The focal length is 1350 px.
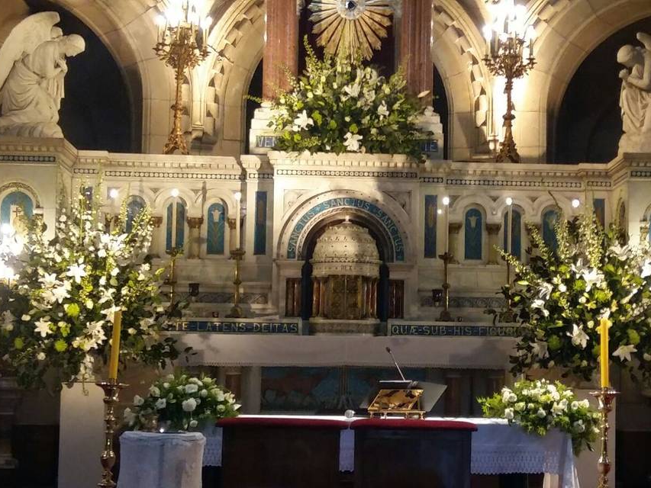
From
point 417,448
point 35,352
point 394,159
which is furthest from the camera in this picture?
point 394,159

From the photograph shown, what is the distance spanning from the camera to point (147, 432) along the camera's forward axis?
8640 mm

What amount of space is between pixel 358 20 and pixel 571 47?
514 cm

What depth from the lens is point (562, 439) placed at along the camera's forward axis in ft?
30.4

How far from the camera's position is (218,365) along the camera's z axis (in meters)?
12.1

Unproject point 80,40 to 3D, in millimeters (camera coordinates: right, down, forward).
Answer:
(-2551, -2126, 14117)

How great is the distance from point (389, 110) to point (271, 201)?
150cm

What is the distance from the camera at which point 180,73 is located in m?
14.6

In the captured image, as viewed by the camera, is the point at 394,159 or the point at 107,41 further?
the point at 107,41

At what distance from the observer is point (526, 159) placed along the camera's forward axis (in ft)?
60.9

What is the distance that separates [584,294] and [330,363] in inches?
93.6

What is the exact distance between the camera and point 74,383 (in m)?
11.0

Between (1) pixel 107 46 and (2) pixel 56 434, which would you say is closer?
(2) pixel 56 434

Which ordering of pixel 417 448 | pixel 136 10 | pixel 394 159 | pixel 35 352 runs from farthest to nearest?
pixel 136 10, pixel 394 159, pixel 35 352, pixel 417 448

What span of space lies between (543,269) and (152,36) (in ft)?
29.4

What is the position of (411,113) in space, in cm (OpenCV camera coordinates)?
(86, -130, 1350)

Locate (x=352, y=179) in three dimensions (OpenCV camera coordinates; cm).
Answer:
(27, -64, 1340)

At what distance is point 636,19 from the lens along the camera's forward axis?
61.9ft

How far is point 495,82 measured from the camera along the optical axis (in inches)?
747

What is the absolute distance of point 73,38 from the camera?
14023 mm

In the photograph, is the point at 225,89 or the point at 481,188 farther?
the point at 225,89

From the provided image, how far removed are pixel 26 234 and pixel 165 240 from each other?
197cm

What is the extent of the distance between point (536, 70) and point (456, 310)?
6507 millimetres
